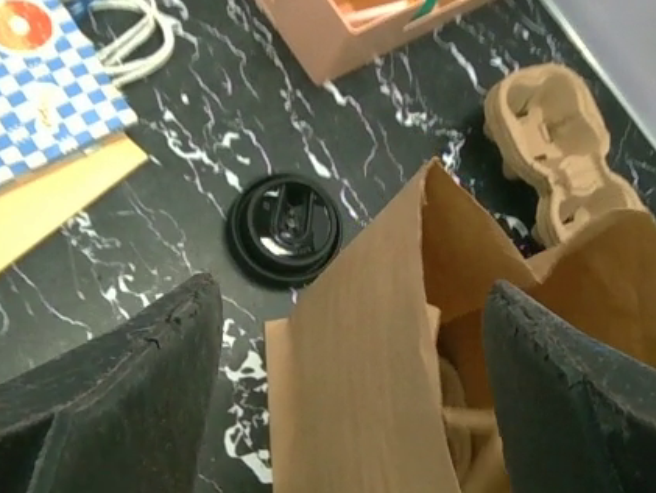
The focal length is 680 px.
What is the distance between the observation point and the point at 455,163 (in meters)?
0.615

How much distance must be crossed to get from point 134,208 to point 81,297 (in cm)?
7.5

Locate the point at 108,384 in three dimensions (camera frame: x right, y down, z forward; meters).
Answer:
(-0.027, 0.017, 0.087)

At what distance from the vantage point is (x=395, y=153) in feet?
1.957

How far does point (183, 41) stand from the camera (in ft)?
1.828

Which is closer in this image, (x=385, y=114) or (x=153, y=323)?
(x=153, y=323)

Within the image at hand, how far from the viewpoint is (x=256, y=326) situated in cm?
51.4

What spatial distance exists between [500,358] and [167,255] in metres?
0.406

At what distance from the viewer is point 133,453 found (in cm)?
9.7

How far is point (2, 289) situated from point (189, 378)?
1.276 ft

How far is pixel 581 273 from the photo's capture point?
297mm

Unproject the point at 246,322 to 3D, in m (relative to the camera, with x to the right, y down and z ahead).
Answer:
(-0.060, 0.056, 0.513)

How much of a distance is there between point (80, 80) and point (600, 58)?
0.544 metres

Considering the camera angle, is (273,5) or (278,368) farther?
(273,5)

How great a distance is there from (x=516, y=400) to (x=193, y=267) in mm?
415

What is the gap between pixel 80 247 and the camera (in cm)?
48.8

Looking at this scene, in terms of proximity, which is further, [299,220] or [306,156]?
[306,156]

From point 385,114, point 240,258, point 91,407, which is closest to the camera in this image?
point 91,407

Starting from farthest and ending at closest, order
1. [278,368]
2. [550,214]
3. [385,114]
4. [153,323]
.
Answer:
[385,114]
[550,214]
[278,368]
[153,323]

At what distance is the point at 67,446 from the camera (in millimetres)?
75

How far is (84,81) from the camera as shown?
1.590 ft

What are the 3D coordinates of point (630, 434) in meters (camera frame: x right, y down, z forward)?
(0.031, 0.019, 0.069)

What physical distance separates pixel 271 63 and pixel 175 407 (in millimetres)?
500
